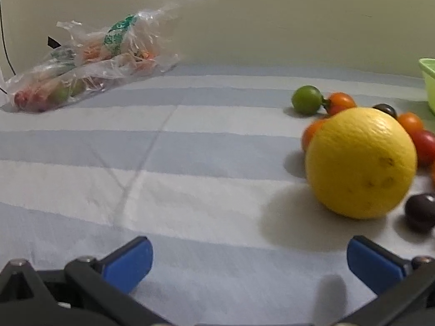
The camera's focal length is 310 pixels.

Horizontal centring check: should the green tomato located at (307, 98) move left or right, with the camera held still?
left
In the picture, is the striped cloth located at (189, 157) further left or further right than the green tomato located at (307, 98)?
left
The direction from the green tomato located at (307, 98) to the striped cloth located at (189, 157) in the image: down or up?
down
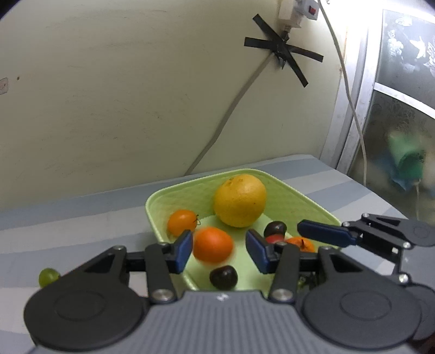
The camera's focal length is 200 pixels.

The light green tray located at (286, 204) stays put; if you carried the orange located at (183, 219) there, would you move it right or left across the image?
right
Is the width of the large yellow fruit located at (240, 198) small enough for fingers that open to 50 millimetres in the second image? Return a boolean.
false
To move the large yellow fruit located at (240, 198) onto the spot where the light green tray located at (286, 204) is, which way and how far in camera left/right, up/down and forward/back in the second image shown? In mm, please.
right by 63 millimetres; down by 11 millimetres; forward by 35 millimetres
